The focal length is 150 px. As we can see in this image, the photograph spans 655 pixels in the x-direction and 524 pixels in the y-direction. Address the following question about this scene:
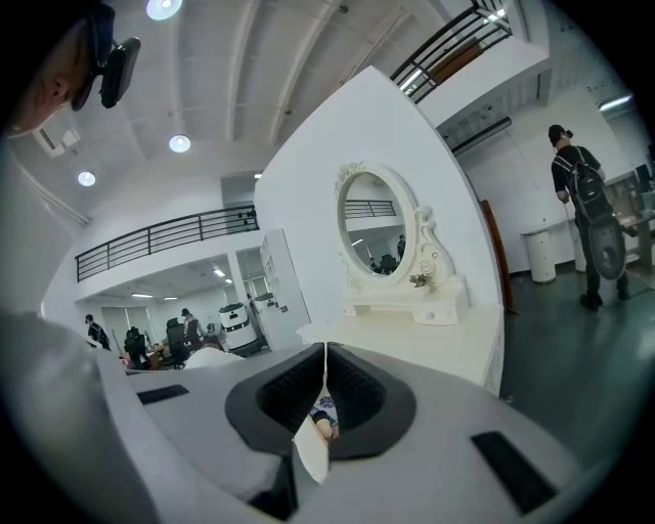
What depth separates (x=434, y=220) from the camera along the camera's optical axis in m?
0.517

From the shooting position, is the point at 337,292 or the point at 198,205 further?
the point at 198,205

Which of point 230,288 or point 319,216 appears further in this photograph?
point 230,288

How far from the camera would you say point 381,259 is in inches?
31.89

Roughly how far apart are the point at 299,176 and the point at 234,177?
4542mm

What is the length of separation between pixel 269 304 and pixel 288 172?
8.145 feet

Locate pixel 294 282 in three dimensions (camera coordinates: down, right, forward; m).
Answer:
(0.253, -0.468, 2.094)

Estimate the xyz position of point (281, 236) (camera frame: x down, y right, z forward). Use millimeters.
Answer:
(-401, -665, 2153)

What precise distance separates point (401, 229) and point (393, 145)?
0.388 m

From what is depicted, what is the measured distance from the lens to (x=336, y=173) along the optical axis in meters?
0.924

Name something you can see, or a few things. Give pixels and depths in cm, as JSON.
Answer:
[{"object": "tabletop", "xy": [430, 343], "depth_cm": 37.6}]

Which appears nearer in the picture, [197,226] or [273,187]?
[273,187]

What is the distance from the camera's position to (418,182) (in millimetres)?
530

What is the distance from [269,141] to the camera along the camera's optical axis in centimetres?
461.1

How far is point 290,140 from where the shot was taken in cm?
139.5

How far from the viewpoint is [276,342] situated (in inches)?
71.72

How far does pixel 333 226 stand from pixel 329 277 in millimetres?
456

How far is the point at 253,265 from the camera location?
157.95 inches
